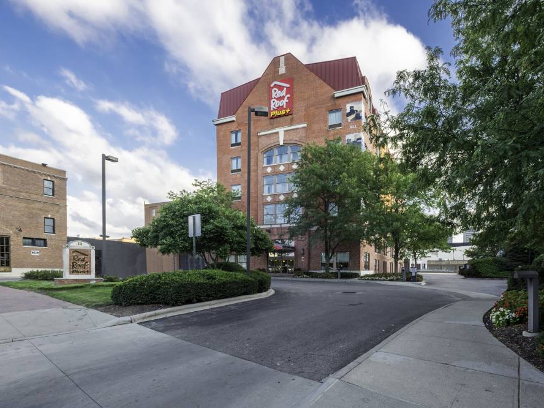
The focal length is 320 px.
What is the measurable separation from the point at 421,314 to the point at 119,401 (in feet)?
28.3

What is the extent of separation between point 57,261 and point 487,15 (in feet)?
136

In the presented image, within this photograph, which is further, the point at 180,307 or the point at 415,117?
the point at 180,307

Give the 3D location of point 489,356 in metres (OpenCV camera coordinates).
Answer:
(3.69, 2.59, 5.42)

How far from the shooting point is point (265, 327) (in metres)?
7.76

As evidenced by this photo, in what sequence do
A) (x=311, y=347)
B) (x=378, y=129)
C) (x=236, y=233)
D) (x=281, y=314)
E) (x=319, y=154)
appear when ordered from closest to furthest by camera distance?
1. (x=311, y=347)
2. (x=378, y=129)
3. (x=281, y=314)
4. (x=236, y=233)
5. (x=319, y=154)

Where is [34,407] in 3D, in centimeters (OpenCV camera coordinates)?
(-289, 247, 392)

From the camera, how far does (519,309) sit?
7.30 metres

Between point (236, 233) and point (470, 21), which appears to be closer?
point (470, 21)

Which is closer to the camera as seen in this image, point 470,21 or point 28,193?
point 470,21

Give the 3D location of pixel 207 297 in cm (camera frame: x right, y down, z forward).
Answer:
(-220, 318, 1094)

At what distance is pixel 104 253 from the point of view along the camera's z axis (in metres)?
19.5

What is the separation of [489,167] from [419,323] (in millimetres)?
4441

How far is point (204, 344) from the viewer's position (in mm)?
6399

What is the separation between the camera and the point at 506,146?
14.6ft

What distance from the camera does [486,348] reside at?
19.2ft

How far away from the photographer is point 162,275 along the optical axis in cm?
1064

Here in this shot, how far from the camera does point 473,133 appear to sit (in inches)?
228

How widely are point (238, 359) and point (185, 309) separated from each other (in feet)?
16.0

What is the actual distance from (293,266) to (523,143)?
31.9 meters

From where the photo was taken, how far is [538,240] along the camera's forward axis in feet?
40.9

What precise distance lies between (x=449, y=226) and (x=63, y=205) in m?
40.3

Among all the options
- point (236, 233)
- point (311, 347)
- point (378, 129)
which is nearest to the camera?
point (311, 347)
